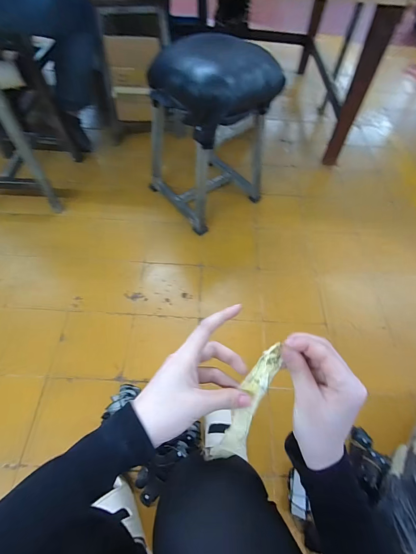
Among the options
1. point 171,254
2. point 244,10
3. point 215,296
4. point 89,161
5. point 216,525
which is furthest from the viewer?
point 244,10

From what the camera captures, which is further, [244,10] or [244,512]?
[244,10]

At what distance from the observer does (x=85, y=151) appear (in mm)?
1230

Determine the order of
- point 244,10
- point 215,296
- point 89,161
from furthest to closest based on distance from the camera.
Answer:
point 244,10 → point 89,161 → point 215,296

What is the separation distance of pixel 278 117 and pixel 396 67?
3.428ft

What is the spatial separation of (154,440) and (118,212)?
97.3 cm

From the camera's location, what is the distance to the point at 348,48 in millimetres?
1283

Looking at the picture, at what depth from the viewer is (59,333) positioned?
824 millimetres

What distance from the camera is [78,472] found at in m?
0.24

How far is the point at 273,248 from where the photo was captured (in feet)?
3.44

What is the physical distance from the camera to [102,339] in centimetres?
84.1

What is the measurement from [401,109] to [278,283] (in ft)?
6.04

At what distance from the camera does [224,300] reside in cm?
91.9

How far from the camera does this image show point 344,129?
118.8cm

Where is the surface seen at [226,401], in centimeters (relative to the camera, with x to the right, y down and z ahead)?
(1.7, 12.0, 27.9)

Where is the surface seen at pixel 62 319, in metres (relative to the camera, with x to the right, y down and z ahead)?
(-0.422, 0.123, 0.846)

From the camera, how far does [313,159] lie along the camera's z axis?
4.783 feet

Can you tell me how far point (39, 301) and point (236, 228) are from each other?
2.326 feet

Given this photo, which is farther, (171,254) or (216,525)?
(171,254)

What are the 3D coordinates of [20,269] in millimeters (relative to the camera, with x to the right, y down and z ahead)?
(-613, -24, 950)

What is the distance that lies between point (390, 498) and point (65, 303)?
0.93 meters

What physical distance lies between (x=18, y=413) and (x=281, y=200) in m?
1.10

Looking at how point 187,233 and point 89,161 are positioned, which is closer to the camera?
point 187,233
